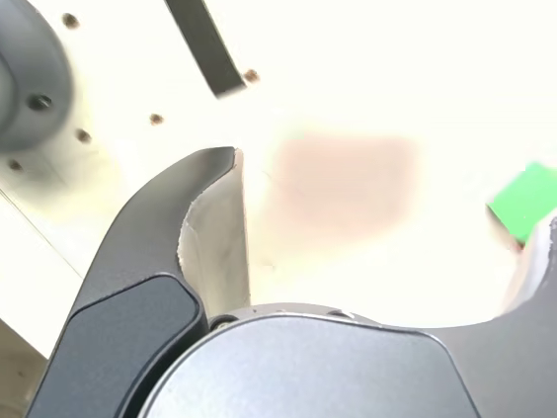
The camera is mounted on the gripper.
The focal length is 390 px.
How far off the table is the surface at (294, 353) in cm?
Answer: About 18.7 cm.
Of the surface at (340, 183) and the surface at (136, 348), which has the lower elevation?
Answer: The surface at (340, 183).
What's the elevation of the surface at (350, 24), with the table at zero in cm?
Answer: About 0.0 cm.
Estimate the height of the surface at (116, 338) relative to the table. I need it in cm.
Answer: About 18.2 cm.
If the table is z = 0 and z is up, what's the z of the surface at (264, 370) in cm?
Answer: About 18.9 cm.
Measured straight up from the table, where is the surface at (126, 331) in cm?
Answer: About 18.0 cm.
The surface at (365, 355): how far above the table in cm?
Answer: About 18.7 cm.
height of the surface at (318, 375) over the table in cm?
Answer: About 19.0 cm.
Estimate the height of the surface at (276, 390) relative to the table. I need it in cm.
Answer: About 19.2 cm.
